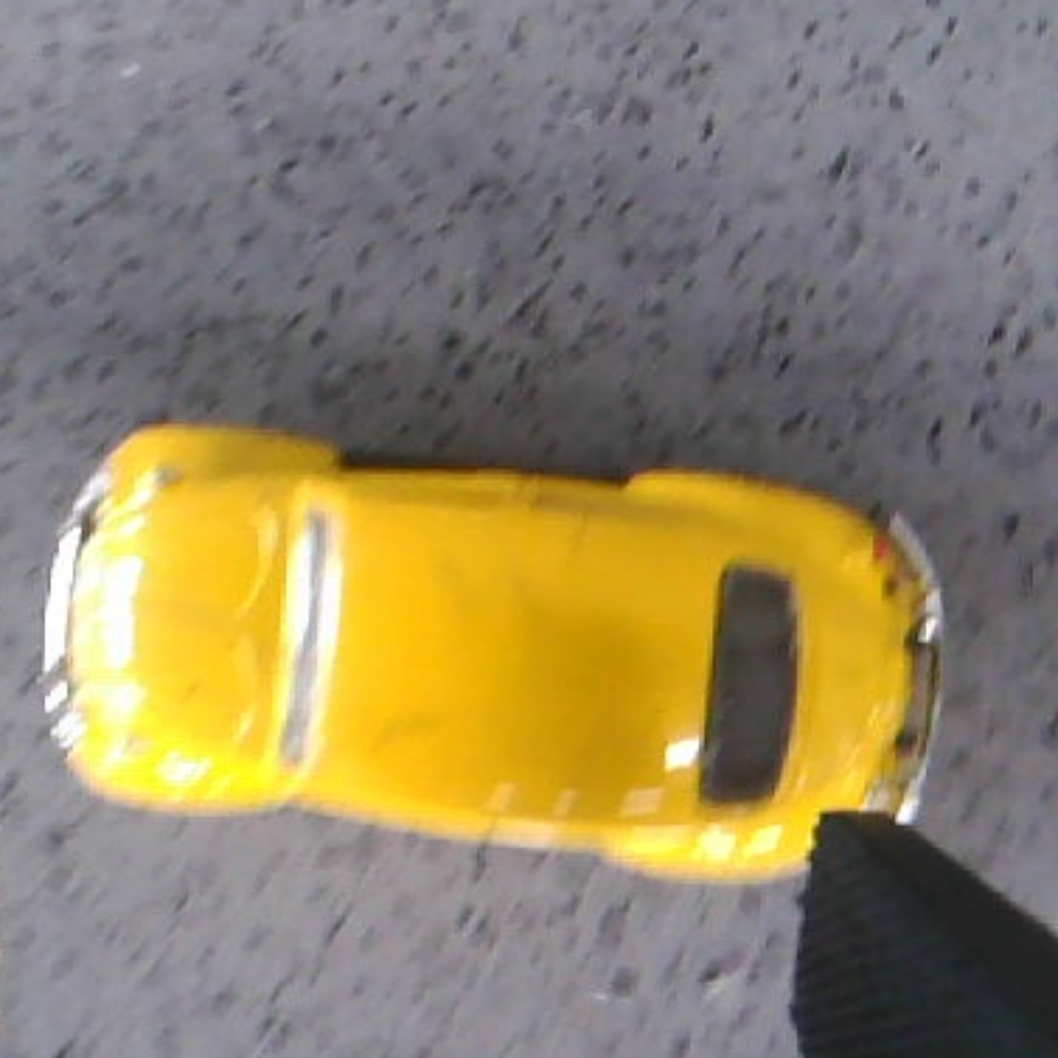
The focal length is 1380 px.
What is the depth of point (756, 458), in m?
0.183
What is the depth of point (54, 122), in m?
0.201
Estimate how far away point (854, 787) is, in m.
0.159
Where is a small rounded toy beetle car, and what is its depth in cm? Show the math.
Location: (663, 669)
Opposite edges: (467, 837), (515, 475)
Apparent size = √((515 - 467)² + (837 - 475)²) = 365 px
Actual size ≈ 4.1 cm
Distance from the camera = focal length · actual size / apparent size = 1380 · 4.1 / 365 = 15.5 cm
